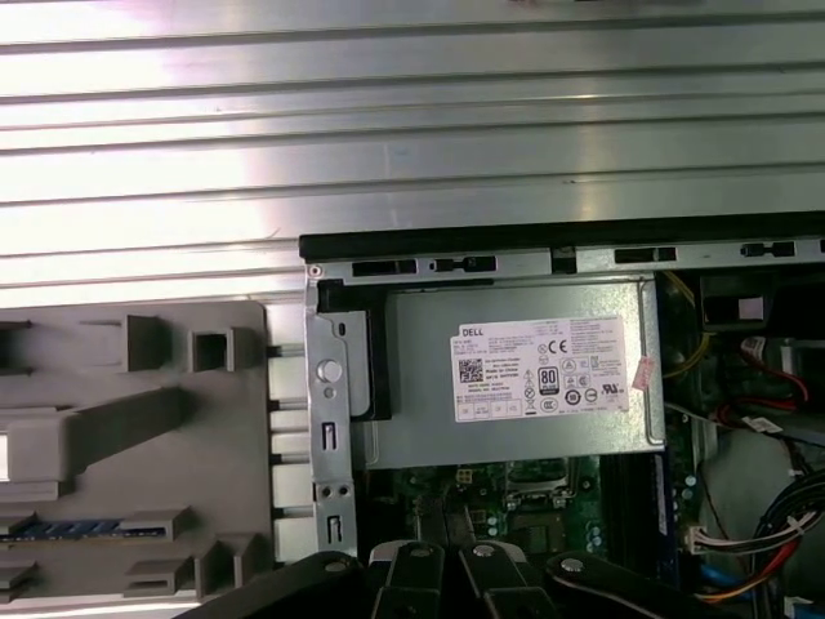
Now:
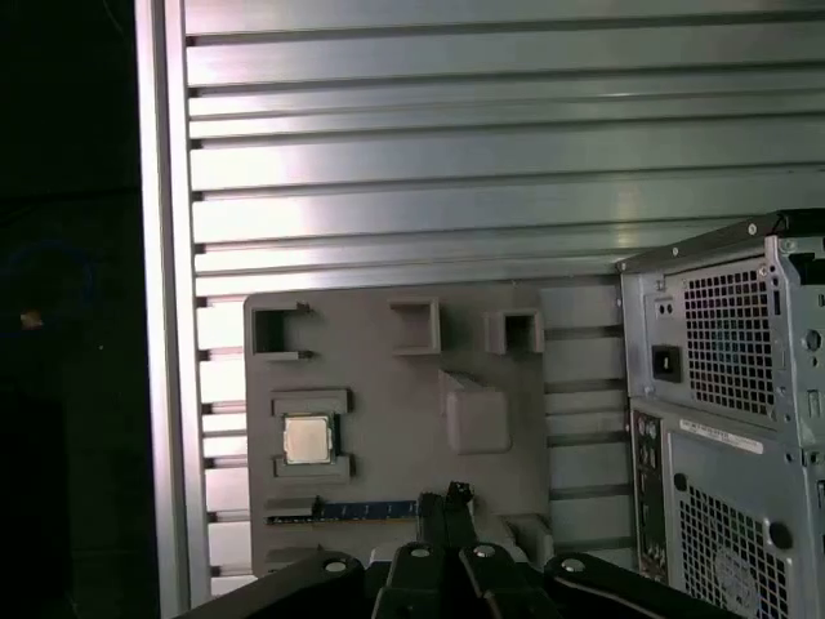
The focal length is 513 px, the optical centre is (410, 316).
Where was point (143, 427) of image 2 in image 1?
hidden
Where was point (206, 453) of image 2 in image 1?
out of view
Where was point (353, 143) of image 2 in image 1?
[81, 159]
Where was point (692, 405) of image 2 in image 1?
hidden
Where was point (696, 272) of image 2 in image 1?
hidden
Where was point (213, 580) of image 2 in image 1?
out of view
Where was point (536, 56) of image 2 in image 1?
[267, 67]
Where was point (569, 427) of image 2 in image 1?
[296, 445]
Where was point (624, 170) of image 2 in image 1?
[356, 183]
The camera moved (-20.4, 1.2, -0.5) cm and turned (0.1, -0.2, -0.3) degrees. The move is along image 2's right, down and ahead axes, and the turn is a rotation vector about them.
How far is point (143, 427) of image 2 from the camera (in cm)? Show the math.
In image 1: hidden, so can't triangulate
Depth by eye ≈ 123.2 cm
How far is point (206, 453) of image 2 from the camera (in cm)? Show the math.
In image 1: out of view, so can't triangulate
Depth by eye ≈ 38.0 cm
